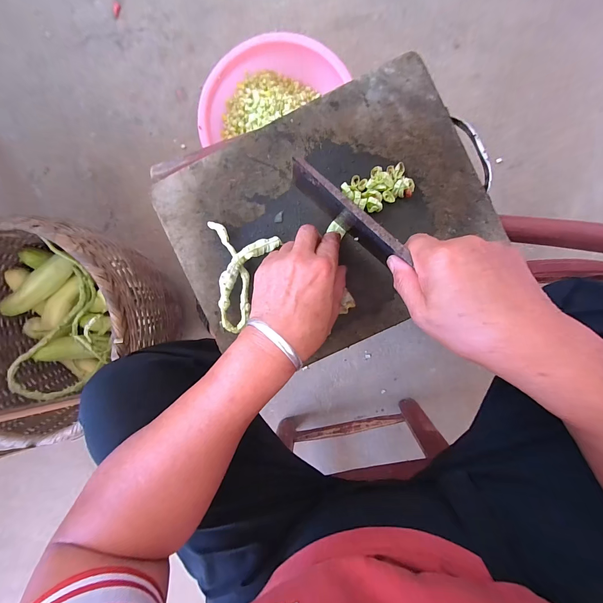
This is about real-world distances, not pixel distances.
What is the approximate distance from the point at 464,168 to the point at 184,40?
0.789 m

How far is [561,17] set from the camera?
2.010ft

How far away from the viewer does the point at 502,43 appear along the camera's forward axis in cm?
65.2

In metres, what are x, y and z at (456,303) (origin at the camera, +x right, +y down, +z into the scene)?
(0.104, 0.001, 0.190)

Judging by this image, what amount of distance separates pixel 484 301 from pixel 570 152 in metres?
0.761

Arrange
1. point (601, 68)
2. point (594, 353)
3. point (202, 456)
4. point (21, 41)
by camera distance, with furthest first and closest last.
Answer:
point (21, 41)
point (601, 68)
point (202, 456)
point (594, 353)

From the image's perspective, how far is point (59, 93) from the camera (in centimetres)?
73.1

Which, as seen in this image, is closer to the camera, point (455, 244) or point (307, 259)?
point (455, 244)

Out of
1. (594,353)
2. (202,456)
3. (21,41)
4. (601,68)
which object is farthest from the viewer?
(21,41)

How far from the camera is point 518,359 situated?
17.5 centimetres

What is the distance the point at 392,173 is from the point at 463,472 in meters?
0.351

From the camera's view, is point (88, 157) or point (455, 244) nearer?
point (455, 244)

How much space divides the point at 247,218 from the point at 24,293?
55.1 centimetres

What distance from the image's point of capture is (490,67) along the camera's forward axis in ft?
2.161

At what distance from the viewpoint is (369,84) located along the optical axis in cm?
32.8

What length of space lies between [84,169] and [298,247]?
0.796m

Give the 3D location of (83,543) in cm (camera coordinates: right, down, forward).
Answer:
(-15.9, 17.6, 20.7)

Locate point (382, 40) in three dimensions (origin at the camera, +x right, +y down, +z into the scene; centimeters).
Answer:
(19.5, -62.7, 68.2)

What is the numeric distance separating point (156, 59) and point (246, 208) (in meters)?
0.691

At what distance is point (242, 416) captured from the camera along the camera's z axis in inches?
9.13

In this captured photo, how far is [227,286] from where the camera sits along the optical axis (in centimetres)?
32.3

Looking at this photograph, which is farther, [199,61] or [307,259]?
[199,61]

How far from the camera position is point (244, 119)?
65.1 centimetres
